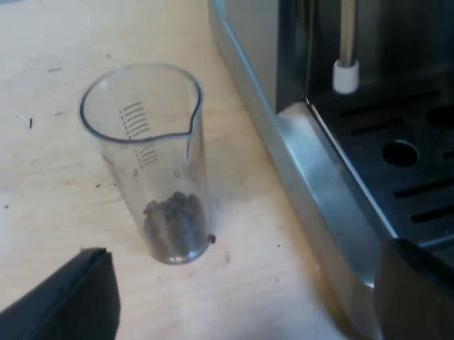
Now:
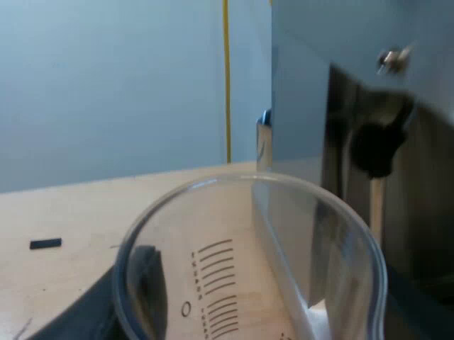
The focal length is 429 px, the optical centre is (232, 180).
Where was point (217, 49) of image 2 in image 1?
out of view
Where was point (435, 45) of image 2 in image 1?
out of view
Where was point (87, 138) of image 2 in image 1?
out of view
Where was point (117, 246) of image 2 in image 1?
[56, 69]
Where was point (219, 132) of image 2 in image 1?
out of view
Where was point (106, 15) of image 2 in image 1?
out of view
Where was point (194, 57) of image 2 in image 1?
out of view
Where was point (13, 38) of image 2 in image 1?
out of view
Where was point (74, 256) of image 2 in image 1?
[9, 82]
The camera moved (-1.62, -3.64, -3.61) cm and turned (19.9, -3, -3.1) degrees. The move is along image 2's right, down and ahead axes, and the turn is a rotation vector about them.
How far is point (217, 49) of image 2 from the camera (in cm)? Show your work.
Match in image 1: out of view, so can't triangulate
Depth ≈ 92.3 cm
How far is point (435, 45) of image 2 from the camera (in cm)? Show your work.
Match in image 1: out of view, so can't triangulate
Depth ≈ 14.7 cm
